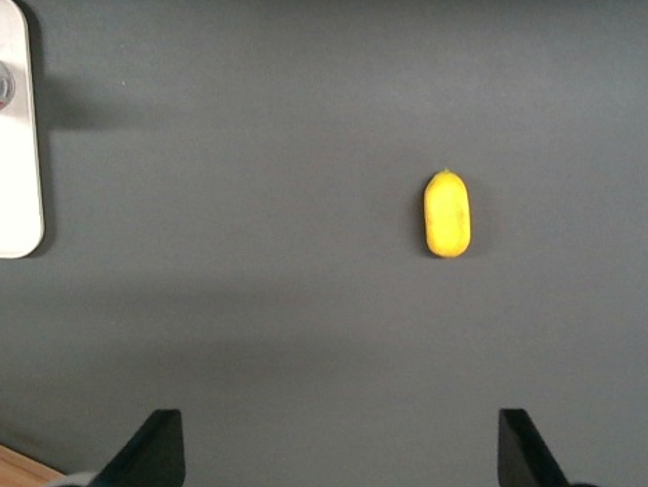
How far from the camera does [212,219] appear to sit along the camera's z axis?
1.897ft

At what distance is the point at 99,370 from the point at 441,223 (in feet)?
1.350

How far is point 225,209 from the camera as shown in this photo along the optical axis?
57.5 cm

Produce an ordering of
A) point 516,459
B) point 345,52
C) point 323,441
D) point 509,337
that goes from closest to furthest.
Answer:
point 516,459
point 345,52
point 509,337
point 323,441

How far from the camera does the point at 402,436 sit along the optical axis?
2.009 feet

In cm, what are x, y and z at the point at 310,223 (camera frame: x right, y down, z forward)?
(-1.3, -2.2, 57.2)

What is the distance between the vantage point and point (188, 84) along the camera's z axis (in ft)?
1.816

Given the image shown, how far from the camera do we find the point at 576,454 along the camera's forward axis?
1.982 ft

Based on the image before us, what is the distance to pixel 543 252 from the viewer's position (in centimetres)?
56.2

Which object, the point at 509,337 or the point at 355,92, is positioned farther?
the point at 509,337

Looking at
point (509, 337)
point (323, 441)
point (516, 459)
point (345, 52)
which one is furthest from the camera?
point (323, 441)

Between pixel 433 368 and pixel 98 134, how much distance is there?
43.6 cm

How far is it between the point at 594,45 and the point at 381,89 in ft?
0.728

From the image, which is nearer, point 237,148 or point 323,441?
point 237,148

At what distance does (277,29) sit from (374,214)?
211 millimetres

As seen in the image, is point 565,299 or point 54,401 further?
point 54,401

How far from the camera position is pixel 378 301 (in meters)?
0.584

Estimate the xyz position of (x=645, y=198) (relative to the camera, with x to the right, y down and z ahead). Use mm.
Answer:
(344, -48, 544)

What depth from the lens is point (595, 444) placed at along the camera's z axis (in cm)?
60.1

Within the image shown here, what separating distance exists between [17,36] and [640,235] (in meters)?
0.678

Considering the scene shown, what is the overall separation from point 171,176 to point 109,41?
146 mm

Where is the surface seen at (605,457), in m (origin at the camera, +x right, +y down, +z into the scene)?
(0.330, 0.251, 0.603)

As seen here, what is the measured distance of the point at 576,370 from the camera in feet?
1.919
